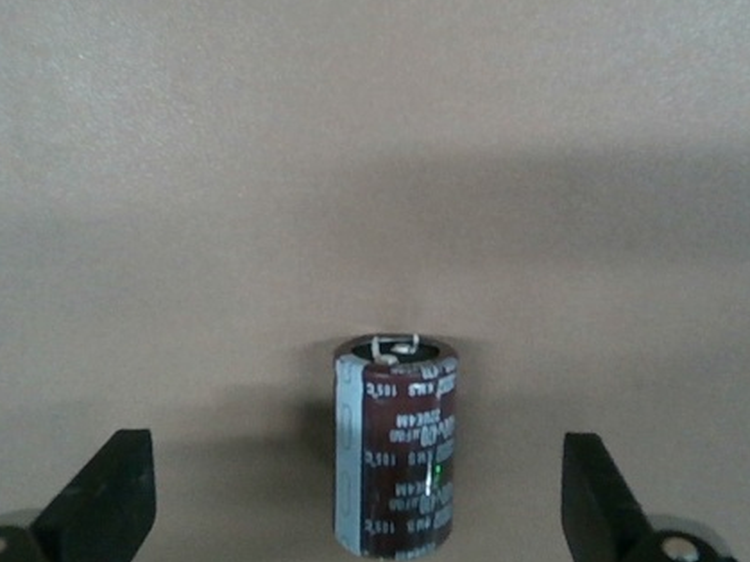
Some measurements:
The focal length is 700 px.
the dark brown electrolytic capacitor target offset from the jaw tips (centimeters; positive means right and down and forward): +1.0, -0.9, -0.7
